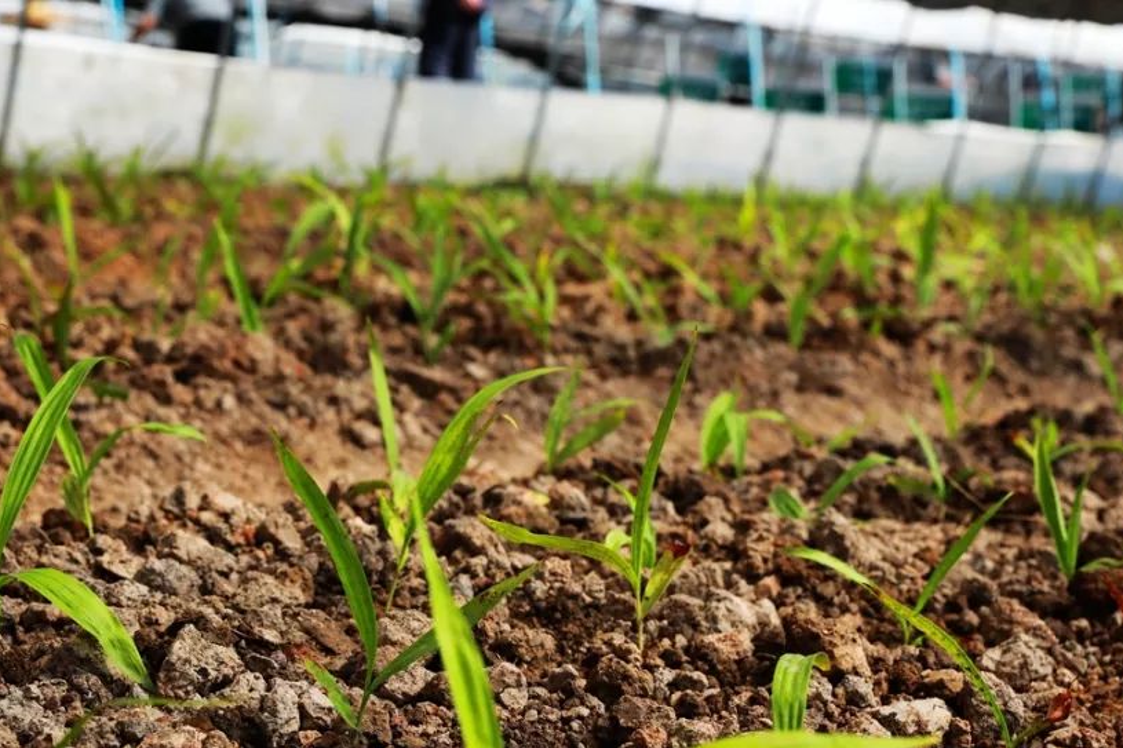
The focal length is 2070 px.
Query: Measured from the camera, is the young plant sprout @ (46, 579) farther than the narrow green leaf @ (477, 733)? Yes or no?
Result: yes
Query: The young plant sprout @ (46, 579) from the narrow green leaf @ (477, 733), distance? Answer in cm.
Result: Around 18.2 cm, point to point.
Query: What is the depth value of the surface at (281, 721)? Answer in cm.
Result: Maybe 63.9 cm.
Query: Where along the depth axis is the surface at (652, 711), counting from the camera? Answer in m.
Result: It's roughly 0.663 m from the lens.
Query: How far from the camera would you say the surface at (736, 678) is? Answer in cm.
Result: The depth is 70.4 cm.
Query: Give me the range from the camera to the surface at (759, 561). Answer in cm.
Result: Somewhere near 79.8 cm.
